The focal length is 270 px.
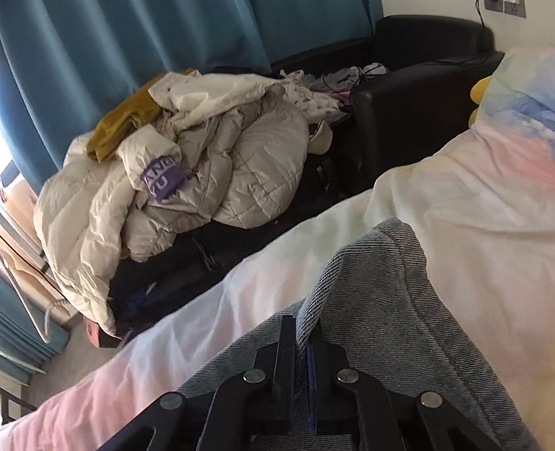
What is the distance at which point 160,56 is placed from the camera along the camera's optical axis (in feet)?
2.586

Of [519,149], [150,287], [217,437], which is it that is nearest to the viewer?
[217,437]

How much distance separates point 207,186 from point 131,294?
373 millimetres

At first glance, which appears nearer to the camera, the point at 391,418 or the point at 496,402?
the point at 391,418

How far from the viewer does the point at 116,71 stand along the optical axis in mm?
749

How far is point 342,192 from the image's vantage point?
0.737m

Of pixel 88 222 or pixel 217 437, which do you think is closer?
pixel 217 437

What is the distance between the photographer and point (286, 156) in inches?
24.07

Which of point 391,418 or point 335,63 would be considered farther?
point 335,63

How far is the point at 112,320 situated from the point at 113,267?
0.172 m

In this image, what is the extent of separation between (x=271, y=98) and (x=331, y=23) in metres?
0.731

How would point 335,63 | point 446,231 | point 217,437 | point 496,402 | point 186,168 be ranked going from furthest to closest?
point 335,63, point 186,168, point 446,231, point 496,402, point 217,437

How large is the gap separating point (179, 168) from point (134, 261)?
0.264 metres

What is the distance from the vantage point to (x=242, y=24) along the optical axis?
82.7 centimetres

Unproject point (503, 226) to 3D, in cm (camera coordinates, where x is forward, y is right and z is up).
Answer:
(17.3, 19.4, 0.5)

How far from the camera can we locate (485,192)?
20.7cm

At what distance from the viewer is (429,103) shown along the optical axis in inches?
19.43

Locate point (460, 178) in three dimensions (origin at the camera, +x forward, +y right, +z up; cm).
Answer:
(23.7, 19.3, 5.5)

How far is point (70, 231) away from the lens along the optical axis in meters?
0.569

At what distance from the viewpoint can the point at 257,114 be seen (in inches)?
24.29

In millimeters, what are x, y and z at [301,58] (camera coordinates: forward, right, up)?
(969, 86, 697)

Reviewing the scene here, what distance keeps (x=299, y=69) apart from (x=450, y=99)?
675mm

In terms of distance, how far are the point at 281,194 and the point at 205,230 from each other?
0.658 ft
